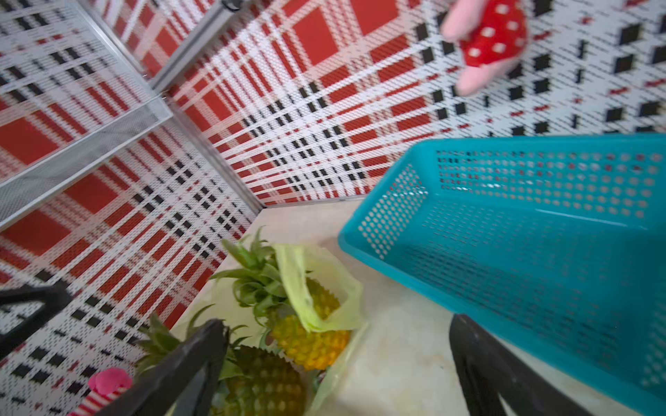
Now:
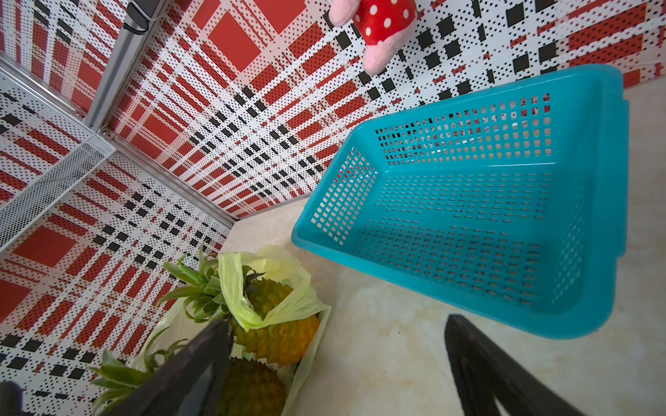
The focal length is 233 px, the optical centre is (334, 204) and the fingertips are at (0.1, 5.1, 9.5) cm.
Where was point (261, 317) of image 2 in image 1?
[321, 321]
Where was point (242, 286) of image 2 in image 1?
[304, 282]
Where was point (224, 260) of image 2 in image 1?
[284, 251]
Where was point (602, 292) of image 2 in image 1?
out of view
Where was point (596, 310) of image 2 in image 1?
out of view
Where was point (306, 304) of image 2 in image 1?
[355, 315]
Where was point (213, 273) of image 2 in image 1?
[267, 260]
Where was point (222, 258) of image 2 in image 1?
[281, 248]
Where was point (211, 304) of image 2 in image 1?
[261, 292]
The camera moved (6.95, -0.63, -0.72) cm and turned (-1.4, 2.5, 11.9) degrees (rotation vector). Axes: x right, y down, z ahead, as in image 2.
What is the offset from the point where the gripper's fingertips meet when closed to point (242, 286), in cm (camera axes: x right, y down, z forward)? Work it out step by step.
Same point in image 1: (304, 282)
Lens distortion: small
Corrected for the turn = (304, 282) rotated by (1.4, -2.5, -11.9) degrees = (310, 282)
Parallax in x = 310 - 242 = 68 px
Pixels from centre = 310 - 334 = -24 px
Depth = (focal length * move right - pixels from centre * move ahead) / parallax = (233 * 6.95 - (-24) * (-0.72)) / 68 = (1619.35 - 17.28) / 68 = 1602.07 / 68 = 23.6 cm
Right of the camera ~ -9.4 cm
Down from the camera ~ 7.7 cm
From the fingertips = (right, down, depth) - fingertips = (-9.4, 7.7, 23.6) - (0.1, 5.1, 9.5) = (-9.5, 2.6, 14.1) cm
Between the fingers? no
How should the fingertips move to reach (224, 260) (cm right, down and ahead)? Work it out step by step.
Same point in image 1: (284, 251)
Lens distortion: small
Corrected for the turn = (284, 251) rotated by (1.4, -2.5, -11.9) degrees = (284, 256)
Parallax in x = 284 - 224 = 60 px
Pixels from centre = 284 - 334 = -50 px
Depth = (focal length * move right - pixels from centre * move ahead) / parallax = (233 * 6.95 - (-50) * (-0.72)) / 60 = (1619.35 - 36) / 60 = 1583.35 / 60 = 26.4 cm
Right of the camera ~ -12.4 cm
Down from the camera ~ 5.9 cm
From the fingertips = (right, down, depth) - fingertips = (-12.4, 5.9, 26.4) - (0.1, 5.1, 9.5) = (-12.5, 0.8, 16.9) cm
Between the fingers? no
